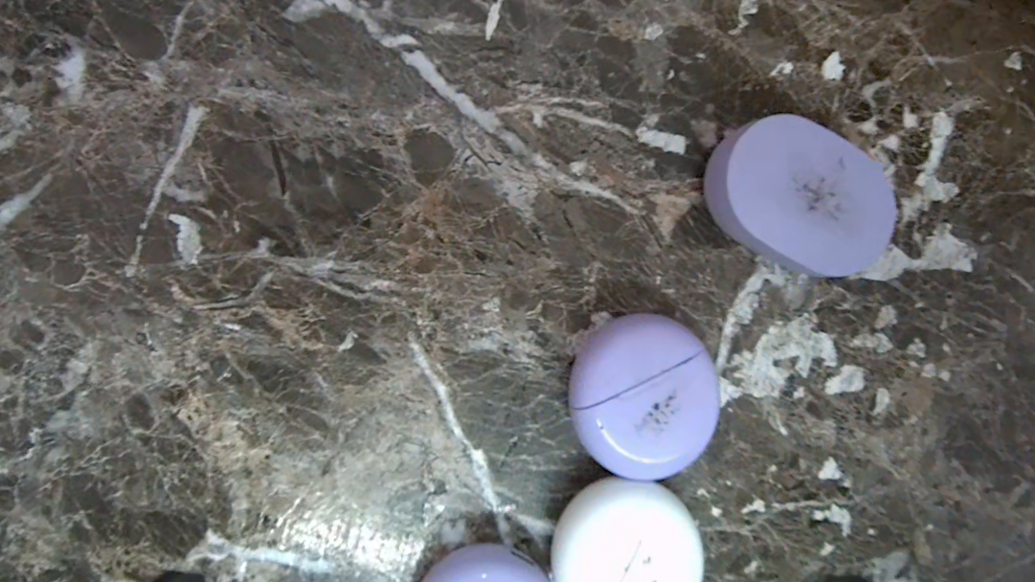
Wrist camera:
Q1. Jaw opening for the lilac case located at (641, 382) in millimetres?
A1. 48 millimetres

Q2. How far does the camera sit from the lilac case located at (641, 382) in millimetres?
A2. 200 millimetres

